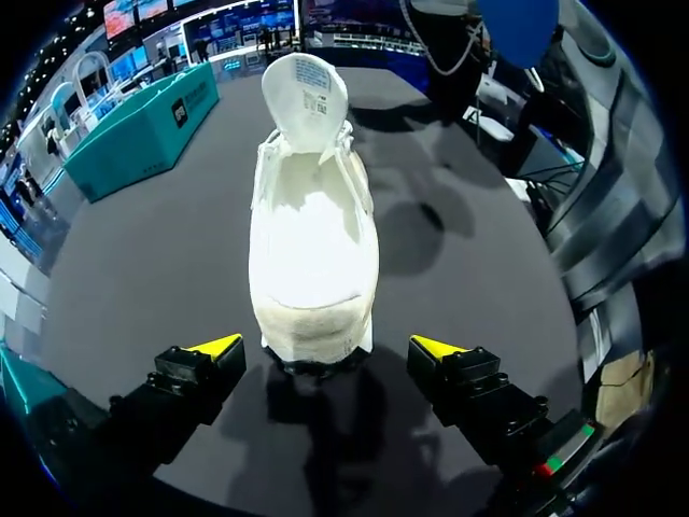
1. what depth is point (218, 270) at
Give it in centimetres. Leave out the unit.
21.8
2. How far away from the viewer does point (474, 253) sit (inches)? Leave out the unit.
9.3
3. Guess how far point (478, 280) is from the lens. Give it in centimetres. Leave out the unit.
21.8
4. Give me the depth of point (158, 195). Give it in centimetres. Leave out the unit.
27.9
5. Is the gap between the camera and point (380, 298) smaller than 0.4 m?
Yes.
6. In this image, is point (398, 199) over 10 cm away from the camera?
Yes.
